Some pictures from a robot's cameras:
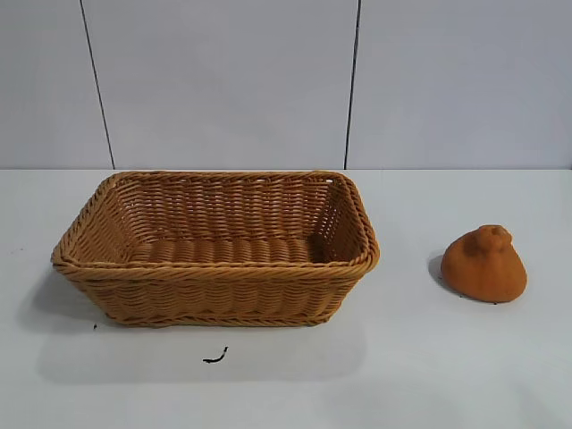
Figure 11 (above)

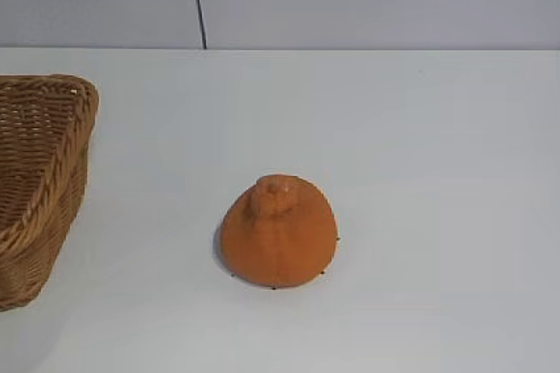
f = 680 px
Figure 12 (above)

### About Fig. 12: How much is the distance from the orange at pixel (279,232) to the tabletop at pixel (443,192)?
151 millimetres.

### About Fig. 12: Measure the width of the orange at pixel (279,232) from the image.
82 millimetres.

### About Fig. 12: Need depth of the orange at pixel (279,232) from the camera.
463 millimetres.

